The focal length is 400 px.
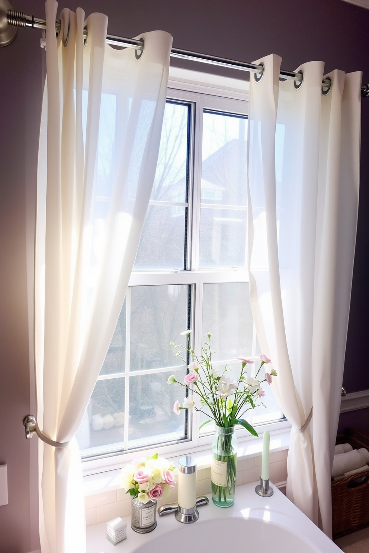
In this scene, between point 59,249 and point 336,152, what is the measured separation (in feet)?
3.41

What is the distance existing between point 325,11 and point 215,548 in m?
2.14

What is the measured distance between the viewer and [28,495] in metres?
1.30

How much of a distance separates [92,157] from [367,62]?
144cm

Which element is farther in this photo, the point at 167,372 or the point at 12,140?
the point at 167,372

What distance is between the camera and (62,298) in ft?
3.85

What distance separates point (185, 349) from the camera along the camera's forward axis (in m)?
1.66

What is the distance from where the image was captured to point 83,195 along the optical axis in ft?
3.76

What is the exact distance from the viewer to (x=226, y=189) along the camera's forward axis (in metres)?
1.71

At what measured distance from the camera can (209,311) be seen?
67.4 inches

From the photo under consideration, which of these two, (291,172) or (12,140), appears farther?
(291,172)

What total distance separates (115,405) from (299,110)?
4.33 ft

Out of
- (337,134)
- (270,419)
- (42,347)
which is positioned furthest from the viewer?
(270,419)

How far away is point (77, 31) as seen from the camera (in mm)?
1117

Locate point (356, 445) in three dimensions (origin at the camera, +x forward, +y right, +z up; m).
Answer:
(1.86, 0.80, -0.78)

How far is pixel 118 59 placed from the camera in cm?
124

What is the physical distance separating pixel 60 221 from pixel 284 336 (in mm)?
852

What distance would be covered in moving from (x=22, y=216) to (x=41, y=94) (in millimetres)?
375

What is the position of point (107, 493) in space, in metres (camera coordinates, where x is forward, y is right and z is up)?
(1.40, -0.27, -0.76)

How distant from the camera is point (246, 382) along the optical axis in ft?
4.47

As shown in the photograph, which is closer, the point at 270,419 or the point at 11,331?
the point at 11,331

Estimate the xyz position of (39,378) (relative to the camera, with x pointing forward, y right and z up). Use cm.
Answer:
(119, -43, -30)

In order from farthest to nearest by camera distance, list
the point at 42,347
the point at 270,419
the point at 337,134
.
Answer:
1. the point at 270,419
2. the point at 337,134
3. the point at 42,347
